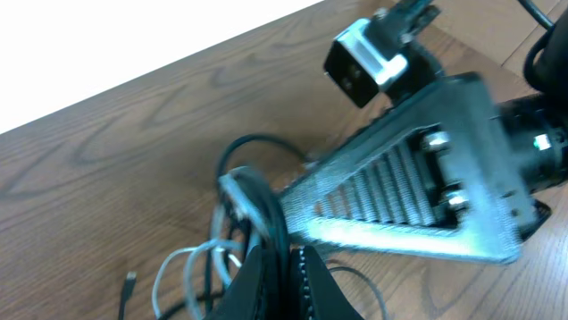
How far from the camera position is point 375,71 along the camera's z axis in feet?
0.52

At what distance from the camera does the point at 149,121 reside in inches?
18.02

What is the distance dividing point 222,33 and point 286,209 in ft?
1.82

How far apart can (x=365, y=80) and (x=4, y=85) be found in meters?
0.47

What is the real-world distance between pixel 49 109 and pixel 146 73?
15.6cm

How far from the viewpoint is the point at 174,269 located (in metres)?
0.34

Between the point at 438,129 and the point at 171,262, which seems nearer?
the point at 438,129

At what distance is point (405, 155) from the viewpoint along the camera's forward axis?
10.6cm

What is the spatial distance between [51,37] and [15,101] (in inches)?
4.20

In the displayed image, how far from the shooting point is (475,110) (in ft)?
0.32

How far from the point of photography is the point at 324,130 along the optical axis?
1.608ft

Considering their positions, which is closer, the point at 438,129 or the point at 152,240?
the point at 438,129

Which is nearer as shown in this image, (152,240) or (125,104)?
(152,240)

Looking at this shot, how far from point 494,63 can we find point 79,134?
2.754 ft

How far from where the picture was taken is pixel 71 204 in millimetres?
372

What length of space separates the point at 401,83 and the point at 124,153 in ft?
1.30

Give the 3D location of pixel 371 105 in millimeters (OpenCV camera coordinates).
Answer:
(161, -102, 536)

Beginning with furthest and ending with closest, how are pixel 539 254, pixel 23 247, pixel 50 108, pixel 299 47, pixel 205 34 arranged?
pixel 299 47
pixel 205 34
pixel 50 108
pixel 539 254
pixel 23 247

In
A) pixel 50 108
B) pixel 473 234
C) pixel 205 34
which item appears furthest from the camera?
pixel 205 34

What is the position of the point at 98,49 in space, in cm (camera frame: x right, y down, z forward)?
(-27.8, -16.5, 43.2)

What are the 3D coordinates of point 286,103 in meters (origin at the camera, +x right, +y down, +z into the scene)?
(0.004, -0.100, 0.513)

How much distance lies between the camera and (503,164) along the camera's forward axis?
0.10 meters

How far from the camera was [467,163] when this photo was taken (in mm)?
98
